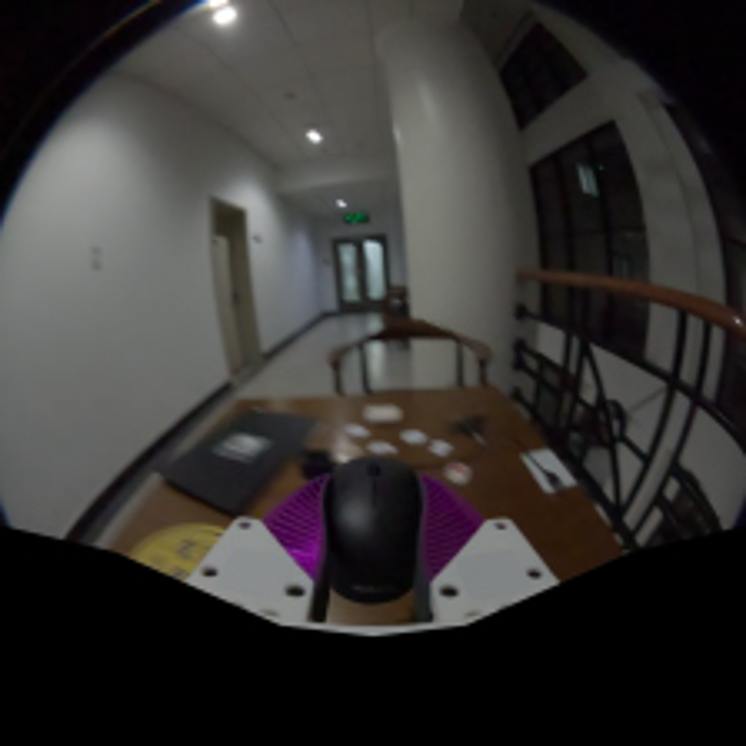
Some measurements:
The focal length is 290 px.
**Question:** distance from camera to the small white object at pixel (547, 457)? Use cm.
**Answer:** 41.5

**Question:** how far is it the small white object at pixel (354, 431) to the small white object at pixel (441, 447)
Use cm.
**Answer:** 17.6

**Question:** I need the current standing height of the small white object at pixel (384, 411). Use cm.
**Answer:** 1.7

